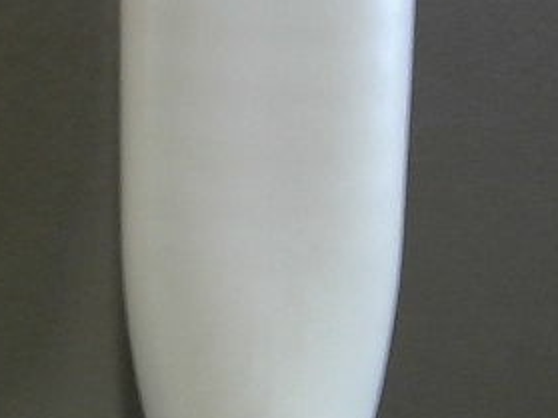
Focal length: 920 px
true distance the point at [341, 307] to the brush handle near [267, 127] = 2.3 cm
true distance the point at [199, 167] to the point at [467, 287] = 9.3 cm
true distance the point at [531, 89] to the point at [285, 289] = 9.1 cm
true distance the point at [339, 375] to the point at [103, 339] = 8.3 cm
camera range to the brush handle near [267, 127] = 10.7 cm
camera-to-point at [467, 287] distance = 18.6 cm
